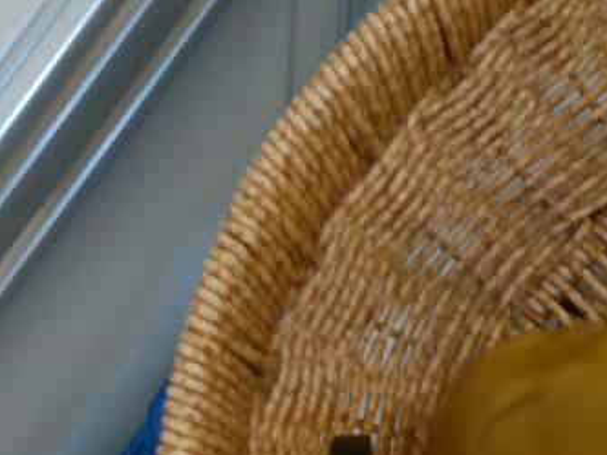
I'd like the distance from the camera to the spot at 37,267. 395 millimeters
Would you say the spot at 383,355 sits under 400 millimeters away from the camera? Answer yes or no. yes
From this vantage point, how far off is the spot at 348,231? 239 millimeters
